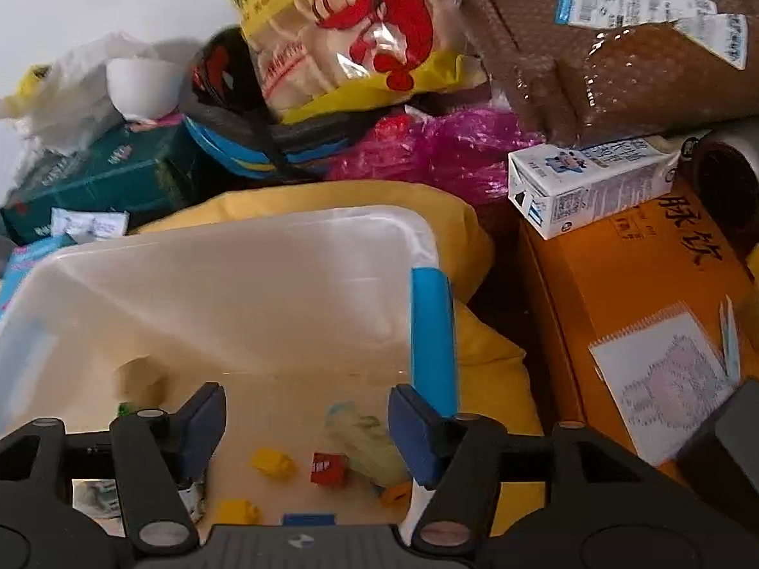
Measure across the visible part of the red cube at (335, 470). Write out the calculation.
True size ≈ 2.5 cm
Edge pixels: (310, 467), (350, 473)
Apparent size = sqrt((350 - 310)^2 + (473 - 467)^2) = 40 px
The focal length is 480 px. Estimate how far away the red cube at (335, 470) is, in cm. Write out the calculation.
Depth = focal length * true size / apparent size = 480 * 2.5 / 40 = 30.0 cm
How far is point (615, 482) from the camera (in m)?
0.066
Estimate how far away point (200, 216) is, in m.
0.433
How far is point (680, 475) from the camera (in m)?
0.149
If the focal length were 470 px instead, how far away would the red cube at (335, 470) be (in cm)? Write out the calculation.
Depth = focal length * true size / apparent size = 470 * 2.5 / 40 = 29.4 cm
